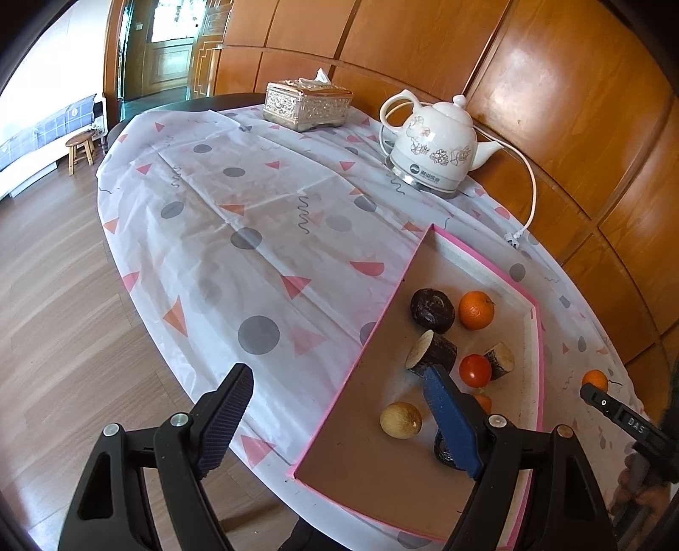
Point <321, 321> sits 20.8 cm from the camera.
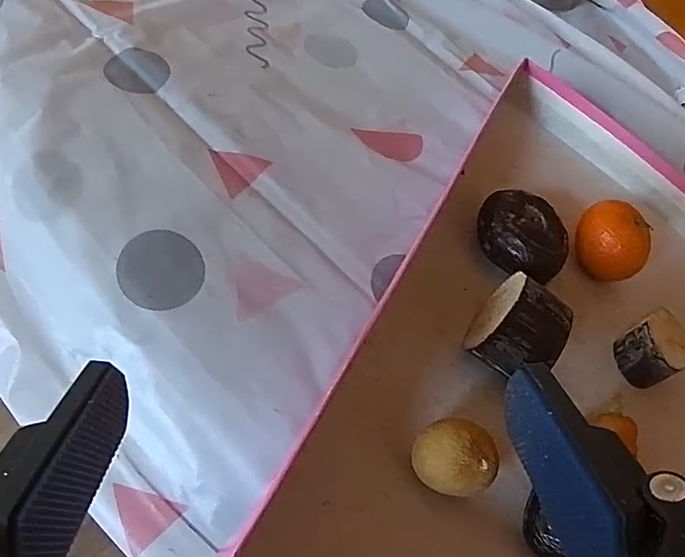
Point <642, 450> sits 22.5 cm from the camera.
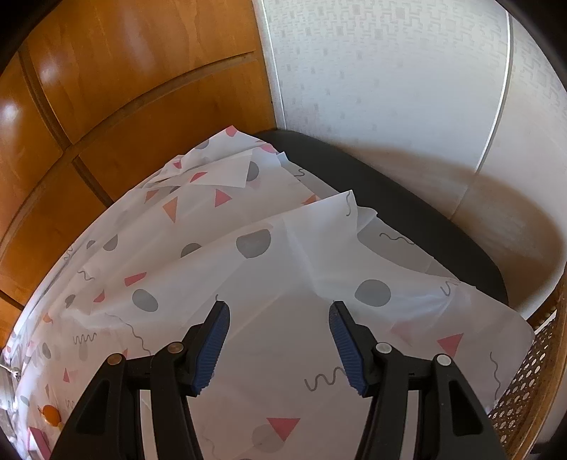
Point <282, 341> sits 18.5 cm from the camera.
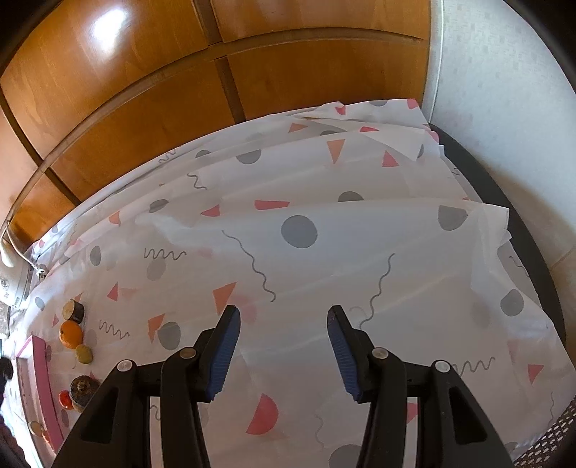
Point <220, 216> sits 22.6 cm from the camera.
